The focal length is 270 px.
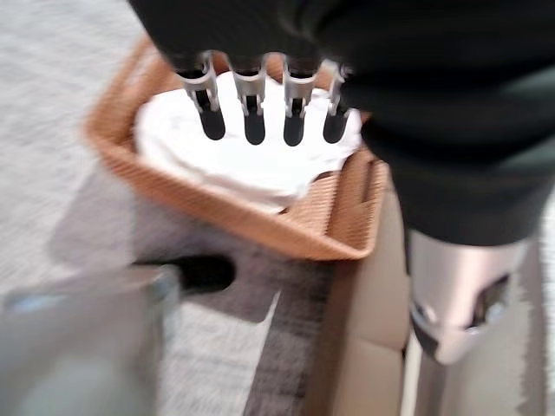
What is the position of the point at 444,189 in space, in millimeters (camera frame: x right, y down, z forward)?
(39, -8, 65)

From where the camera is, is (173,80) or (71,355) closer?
(71,355)

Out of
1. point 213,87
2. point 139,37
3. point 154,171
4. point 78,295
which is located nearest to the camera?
point 213,87

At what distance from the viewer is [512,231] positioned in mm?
71

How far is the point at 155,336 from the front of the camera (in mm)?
243

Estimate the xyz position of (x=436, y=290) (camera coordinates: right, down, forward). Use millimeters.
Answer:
(52, 23, 92)

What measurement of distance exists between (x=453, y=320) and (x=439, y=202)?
0.182ft

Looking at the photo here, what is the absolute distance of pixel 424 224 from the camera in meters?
0.078

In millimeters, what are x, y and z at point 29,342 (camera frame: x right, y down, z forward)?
(-133, 62, 142)

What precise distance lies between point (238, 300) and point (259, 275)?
0.192ft

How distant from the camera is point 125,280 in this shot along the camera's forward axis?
28.3 cm

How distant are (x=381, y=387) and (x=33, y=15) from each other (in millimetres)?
832

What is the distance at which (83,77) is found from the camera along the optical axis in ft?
1.611

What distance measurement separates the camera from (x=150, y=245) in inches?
18.43

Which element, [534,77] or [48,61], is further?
[48,61]

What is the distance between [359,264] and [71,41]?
2.118 ft

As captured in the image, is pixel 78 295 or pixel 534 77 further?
pixel 78 295

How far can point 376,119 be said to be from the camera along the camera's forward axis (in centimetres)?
6.9

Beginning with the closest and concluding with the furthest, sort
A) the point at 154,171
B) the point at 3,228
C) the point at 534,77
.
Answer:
the point at 534,77 → the point at 154,171 → the point at 3,228

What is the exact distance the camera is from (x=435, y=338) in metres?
0.123

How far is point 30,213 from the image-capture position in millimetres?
426

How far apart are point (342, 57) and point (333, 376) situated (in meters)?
0.354
